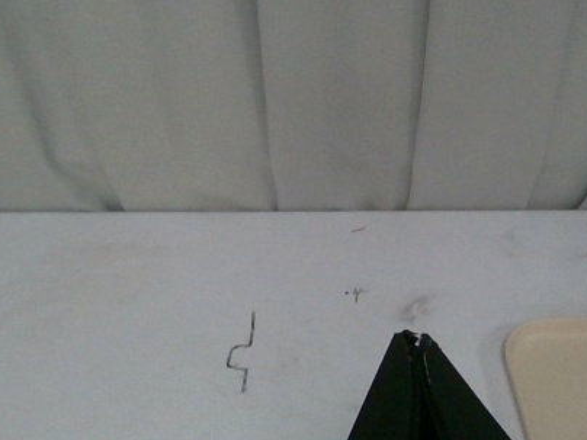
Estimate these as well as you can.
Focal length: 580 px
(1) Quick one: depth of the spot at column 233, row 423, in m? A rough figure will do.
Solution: 0.36
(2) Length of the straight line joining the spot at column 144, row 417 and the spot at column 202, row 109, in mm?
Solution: 231
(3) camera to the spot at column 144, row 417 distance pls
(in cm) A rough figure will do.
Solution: 37
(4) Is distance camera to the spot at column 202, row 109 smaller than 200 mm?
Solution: No
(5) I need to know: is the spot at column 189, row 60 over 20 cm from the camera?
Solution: Yes
